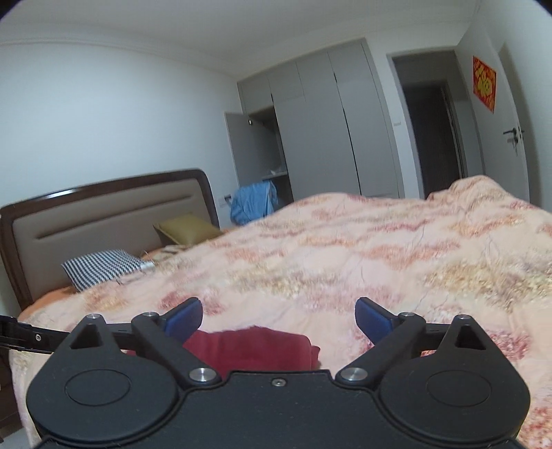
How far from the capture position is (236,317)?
0.487 m

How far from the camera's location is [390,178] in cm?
256.7

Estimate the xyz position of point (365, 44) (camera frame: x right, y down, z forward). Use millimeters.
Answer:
(975, -2196, 2213)

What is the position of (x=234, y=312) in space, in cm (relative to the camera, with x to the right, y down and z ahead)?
(-9.4, 15.2, 50.7)

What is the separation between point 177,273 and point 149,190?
1.213 metres

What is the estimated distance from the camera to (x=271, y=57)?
2750 mm

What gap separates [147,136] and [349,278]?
218.8 cm

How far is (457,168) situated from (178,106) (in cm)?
404.6

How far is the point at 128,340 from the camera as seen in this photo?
0.256ft

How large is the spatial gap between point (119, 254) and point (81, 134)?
112.6 centimetres

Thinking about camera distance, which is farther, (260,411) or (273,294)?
(273,294)

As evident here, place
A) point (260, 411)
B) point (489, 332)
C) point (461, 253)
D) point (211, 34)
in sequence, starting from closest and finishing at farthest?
1. point (260, 411)
2. point (489, 332)
3. point (461, 253)
4. point (211, 34)

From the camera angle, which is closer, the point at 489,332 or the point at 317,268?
the point at 489,332

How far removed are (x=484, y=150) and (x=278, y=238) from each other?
248.1cm

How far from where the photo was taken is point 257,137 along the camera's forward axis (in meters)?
3.364

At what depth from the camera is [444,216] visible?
842 mm

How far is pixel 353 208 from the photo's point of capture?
1.462m

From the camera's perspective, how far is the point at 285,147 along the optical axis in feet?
9.950

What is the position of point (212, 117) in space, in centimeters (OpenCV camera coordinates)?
(-78.0, -139.0, 268.4)

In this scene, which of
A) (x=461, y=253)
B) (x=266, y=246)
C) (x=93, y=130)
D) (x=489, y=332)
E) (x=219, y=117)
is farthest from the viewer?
(x=219, y=117)

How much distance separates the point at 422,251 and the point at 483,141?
2.426 metres

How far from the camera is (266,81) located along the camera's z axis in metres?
2.902

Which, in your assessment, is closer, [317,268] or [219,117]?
[317,268]
